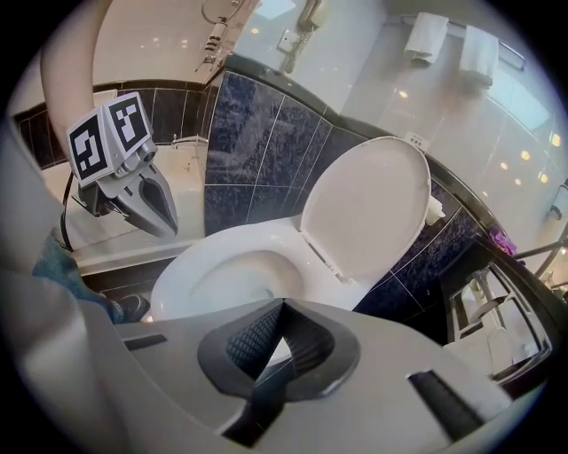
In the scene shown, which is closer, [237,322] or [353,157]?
[237,322]

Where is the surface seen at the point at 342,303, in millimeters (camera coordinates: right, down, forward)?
(167, 212, 348)

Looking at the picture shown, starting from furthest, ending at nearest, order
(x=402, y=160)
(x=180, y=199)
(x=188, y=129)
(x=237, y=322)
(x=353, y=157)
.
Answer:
(x=188, y=129) → (x=180, y=199) → (x=353, y=157) → (x=402, y=160) → (x=237, y=322)

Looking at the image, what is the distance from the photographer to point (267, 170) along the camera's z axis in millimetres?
600

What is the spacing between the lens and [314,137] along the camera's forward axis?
0.595 metres

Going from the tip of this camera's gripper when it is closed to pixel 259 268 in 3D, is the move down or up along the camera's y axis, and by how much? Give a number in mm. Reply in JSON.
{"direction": "down", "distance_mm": 81}

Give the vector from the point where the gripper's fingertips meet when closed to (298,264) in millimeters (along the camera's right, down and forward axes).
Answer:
(50, 53, 310)

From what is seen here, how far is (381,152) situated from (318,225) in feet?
1.036

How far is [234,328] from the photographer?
6.3 cm

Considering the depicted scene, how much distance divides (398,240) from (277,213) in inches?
27.41

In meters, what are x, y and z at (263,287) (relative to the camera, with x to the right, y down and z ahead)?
(-0.087, 0.224, 0.505)

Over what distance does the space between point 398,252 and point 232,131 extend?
0.647 m

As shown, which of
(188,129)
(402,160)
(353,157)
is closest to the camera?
(402,160)

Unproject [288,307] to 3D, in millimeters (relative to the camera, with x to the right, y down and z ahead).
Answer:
(3, 59, 97)

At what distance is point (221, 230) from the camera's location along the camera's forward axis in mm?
695

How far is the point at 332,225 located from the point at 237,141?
18.12 inches

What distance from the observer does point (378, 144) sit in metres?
0.321

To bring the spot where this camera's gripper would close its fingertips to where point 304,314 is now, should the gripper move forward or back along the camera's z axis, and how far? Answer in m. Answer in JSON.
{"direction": "back", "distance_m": 0.024}

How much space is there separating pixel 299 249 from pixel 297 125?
0.532 metres

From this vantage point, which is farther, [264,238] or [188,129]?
[188,129]

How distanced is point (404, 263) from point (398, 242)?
0.281m

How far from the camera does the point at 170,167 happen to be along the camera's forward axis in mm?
521

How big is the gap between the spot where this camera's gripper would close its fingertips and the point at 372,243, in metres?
0.358

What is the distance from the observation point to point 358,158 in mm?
367

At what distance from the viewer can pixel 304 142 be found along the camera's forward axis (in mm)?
590

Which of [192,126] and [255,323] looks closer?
[255,323]

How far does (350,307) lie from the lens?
1.160 feet
